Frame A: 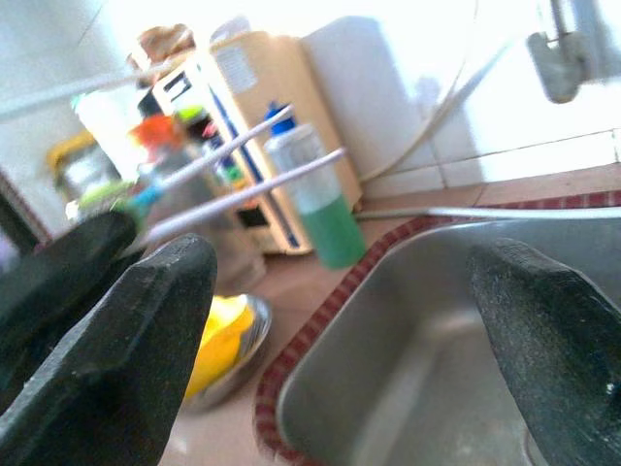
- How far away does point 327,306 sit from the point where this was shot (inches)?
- approx. 16.6 inches
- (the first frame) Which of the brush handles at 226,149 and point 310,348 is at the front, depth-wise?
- the brush handles at 226,149
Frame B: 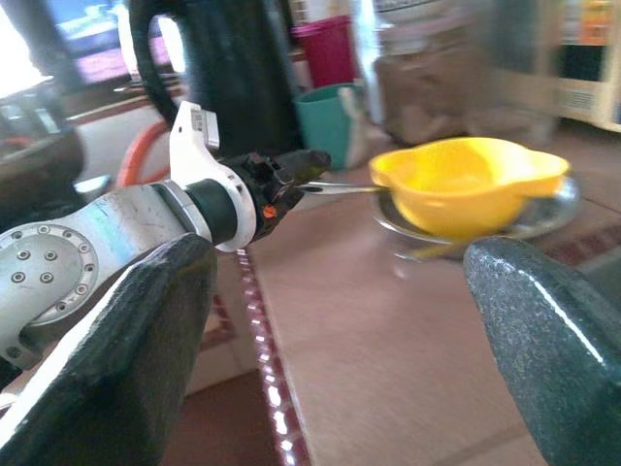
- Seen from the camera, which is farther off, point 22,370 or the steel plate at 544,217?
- the steel plate at 544,217
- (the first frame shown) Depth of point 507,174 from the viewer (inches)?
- approx. 18.9 inches
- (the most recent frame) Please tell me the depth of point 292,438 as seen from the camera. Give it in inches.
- approx. 8.3 inches
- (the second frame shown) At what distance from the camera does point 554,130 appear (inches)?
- approx. 17.9 inches
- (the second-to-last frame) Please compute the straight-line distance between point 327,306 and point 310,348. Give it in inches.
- approx. 2.0 inches
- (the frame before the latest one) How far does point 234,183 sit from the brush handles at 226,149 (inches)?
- approx. 11.1 inches
